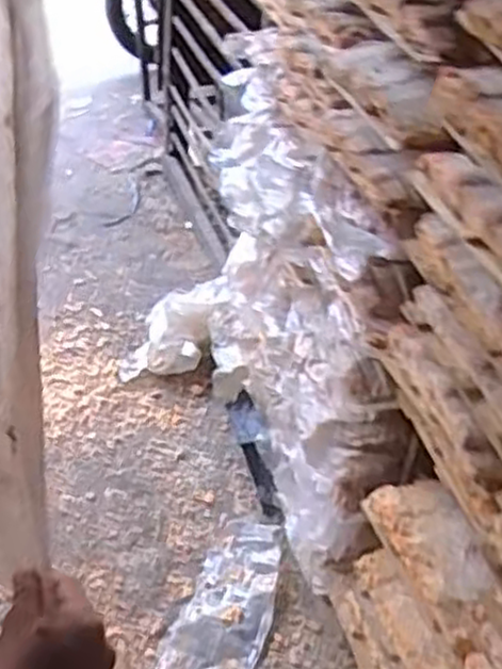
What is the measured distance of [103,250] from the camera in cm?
237.5

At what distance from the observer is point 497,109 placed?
26.66 inches

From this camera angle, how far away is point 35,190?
0.405 metres

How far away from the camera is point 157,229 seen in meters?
2.496

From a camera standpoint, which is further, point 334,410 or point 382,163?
point 334,410

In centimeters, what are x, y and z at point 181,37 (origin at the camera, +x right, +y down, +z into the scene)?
(-21.0, -90.9, 236.8)

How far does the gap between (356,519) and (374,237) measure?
50.3 centimetres

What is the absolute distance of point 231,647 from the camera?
1445 mm

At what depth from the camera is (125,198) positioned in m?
2.667

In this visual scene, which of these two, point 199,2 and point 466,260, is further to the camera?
point 199,2

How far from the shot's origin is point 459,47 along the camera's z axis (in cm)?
78.8

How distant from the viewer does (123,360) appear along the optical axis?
194.0 centimetres

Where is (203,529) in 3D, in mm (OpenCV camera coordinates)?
(-99, 385, 1613)

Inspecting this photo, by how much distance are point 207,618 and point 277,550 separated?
0.189 meters

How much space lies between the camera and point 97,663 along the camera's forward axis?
1.686 ft

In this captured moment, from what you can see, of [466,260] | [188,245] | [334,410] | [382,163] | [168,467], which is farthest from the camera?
[188,245]

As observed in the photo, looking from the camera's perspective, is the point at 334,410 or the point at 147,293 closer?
the point at 334,410

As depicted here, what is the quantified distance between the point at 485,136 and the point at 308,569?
96.4cm

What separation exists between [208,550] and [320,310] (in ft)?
2.014

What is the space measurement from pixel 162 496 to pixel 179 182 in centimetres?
123.2

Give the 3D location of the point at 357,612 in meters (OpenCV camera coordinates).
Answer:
(0.147, 0.395, 1.208)

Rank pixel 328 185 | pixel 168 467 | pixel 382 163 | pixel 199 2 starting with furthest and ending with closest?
pixel 199 2
pixel 168 467
pixel 328 185
pixel 382 163

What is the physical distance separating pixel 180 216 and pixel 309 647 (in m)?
1.431
